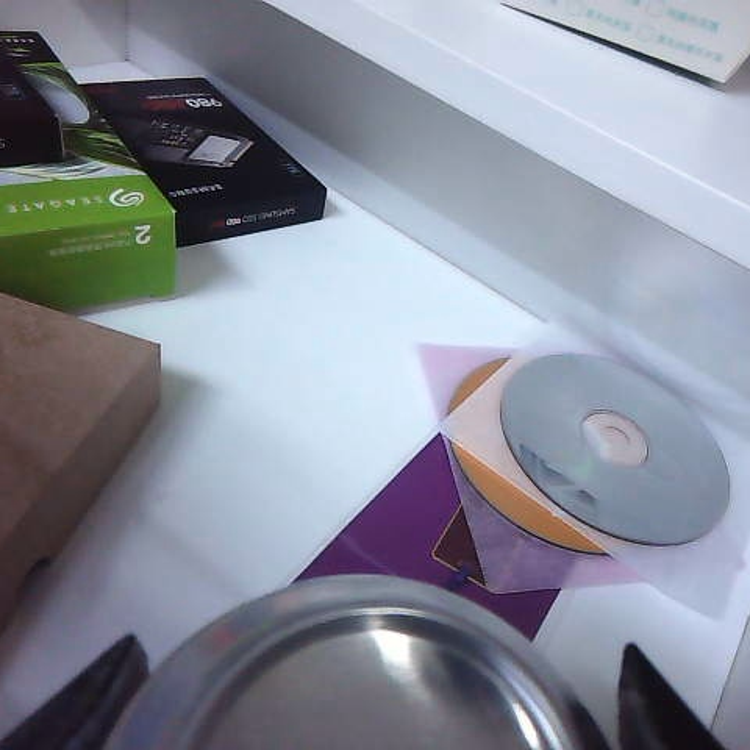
Of the green box seen at (74,233) and the black box seen at (230,183), the object located farther from the end-effector's fingertips is the black box.
Horizontal move in the image needed to bring the green box seen at (74,233) to the disc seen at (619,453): right.
Considering only the image's vertical axis, the way the disc lies from the black box seen at (230,183) is down.
